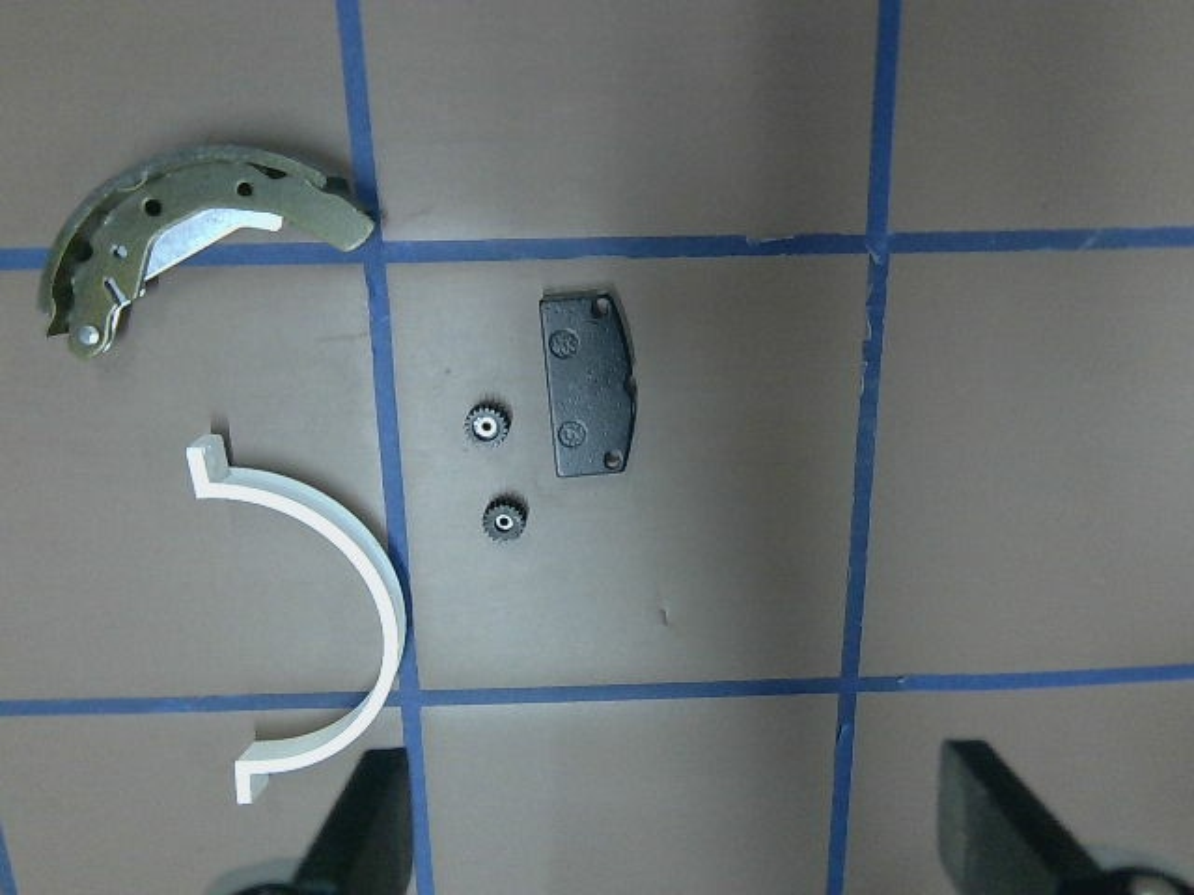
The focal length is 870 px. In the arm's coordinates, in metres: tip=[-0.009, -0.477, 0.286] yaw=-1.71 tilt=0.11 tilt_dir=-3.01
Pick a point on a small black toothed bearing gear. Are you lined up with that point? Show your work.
Small black toothed bearing gear: pixel (504, 521)
Where the gripper would land: (613, 445)
Gap right in the picture ≈ -0.056 m
Gap up in the picture ≈ -0.040 m
Picture right, in the arm's axes = (cos(yaw), sin(yaw)) = (cos(-1.71), sin(-1.71)) = (-0.139, -0.990)
Picture up, in the arm's axes = (-sin(yaw), cos(yaw)) = (0.990, -0.139)
Move = gap right × picture right + gap up × picture up = -0.056 × (-0.139, -0.990) + (-0.040) × (0.990, -0.139) = (-0.032, 0.061) m
Target = tip + move = (-0.009, -0.477) + (-0.032, 0.061) = (-0.041, -0.416) m
Distance to move = √((-0.032)² + 0.061²) = 0.069 m
Lined up (within 0.02 m)? 0.069 ≥ 0.02, so no
